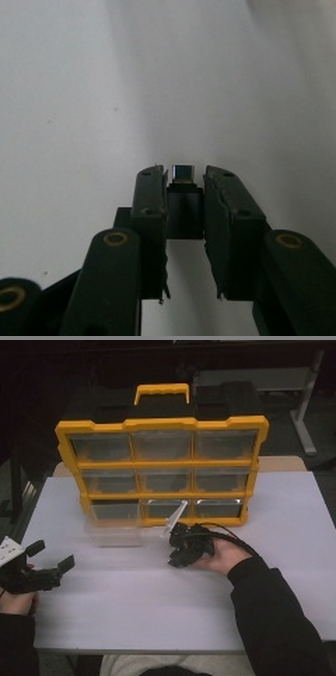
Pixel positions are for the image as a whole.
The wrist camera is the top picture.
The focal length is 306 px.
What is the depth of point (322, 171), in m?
0.127
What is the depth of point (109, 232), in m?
0.069
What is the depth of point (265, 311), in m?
0.067
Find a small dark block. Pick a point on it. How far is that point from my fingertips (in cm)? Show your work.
Where the fingertips would meet: pixel (177, 185), depth ≈ 11.2 cm
Small dark block: pixel (184, 203), depth ≈ 9.1 cm
Forward = object depth − fingertip depth = 9.1 − 11.2 = -2.1 cm
Right of the fingertips ≈ 0.0 cm
Down from the fingertips ≈ 0.4 cm
Total distance = √(forward² + right² + down²) = √((-2.1)² + 0.0² + 0.4²) = 2.1 cm
